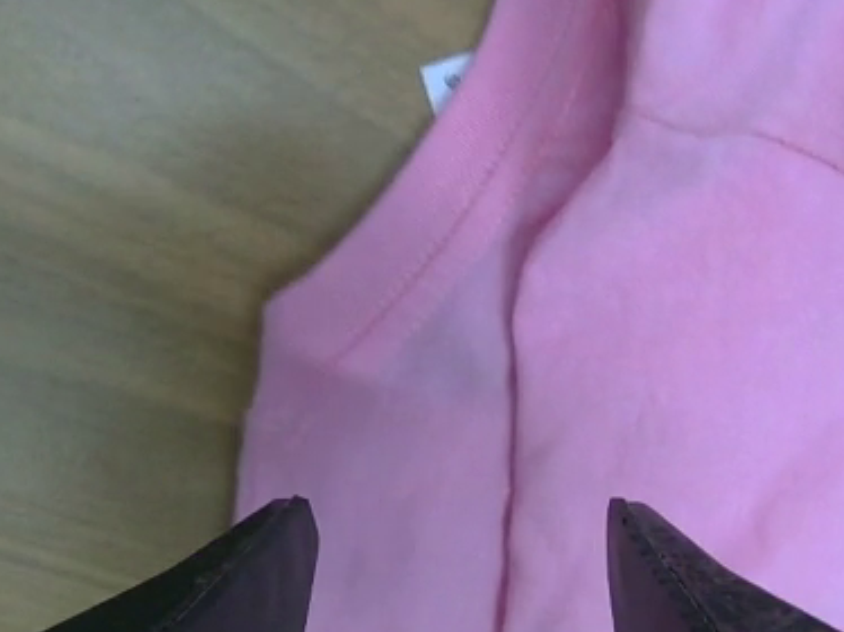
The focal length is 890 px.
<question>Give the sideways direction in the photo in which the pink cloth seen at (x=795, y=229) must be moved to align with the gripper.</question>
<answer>left</answer>
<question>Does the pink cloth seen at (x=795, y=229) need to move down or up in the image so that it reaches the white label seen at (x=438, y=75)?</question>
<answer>up</answer>
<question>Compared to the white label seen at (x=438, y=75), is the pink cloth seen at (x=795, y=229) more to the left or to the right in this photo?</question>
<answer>right</answer>
